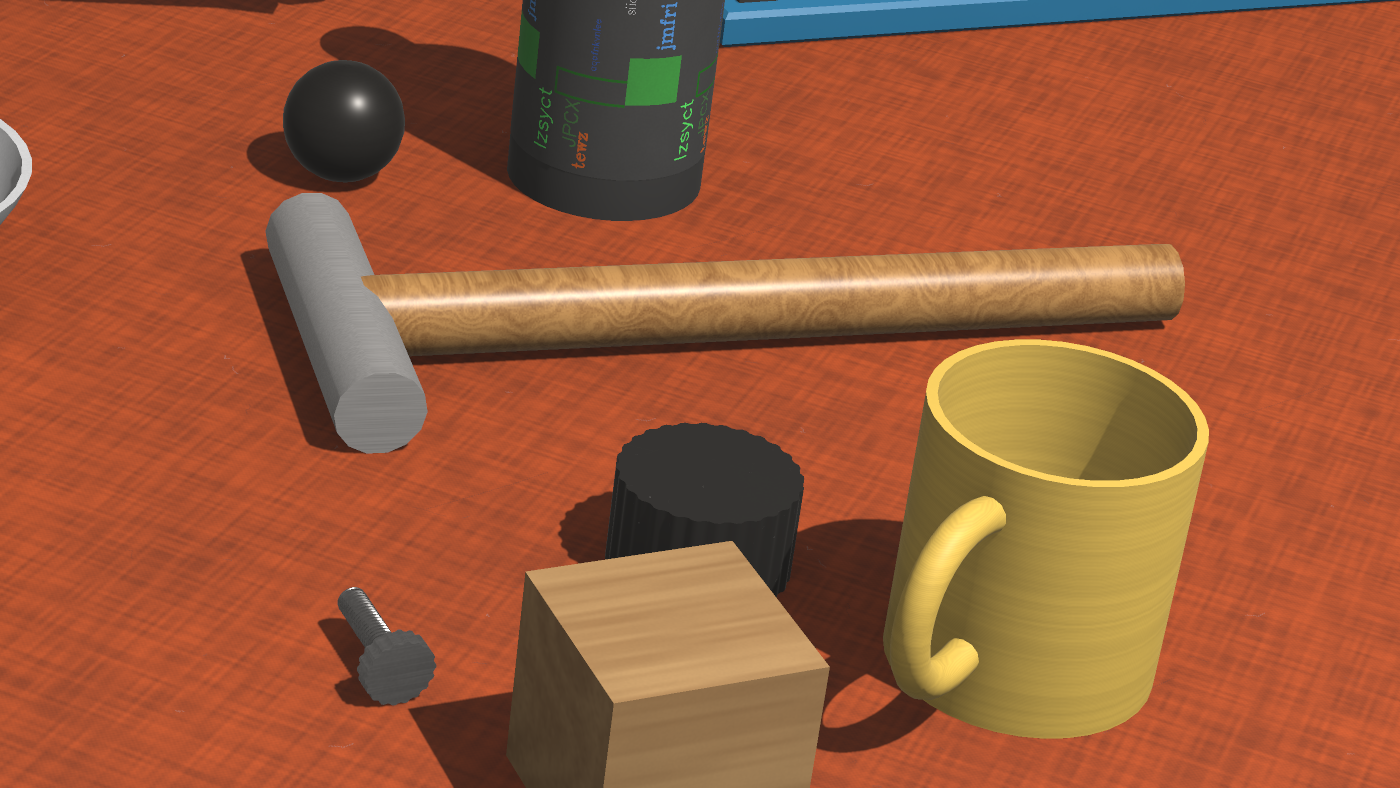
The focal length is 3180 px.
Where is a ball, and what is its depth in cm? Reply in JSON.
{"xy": [343, 121], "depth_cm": 102.2}
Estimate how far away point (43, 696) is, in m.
0.79
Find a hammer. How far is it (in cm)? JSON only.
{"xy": [663, 305], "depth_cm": 96.1}
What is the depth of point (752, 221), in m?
1.06
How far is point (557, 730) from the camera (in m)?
0.76
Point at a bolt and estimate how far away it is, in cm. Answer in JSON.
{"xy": [386, 652], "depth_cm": 79.3}
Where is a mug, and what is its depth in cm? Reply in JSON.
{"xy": [1039, 542], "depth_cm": 79.3}
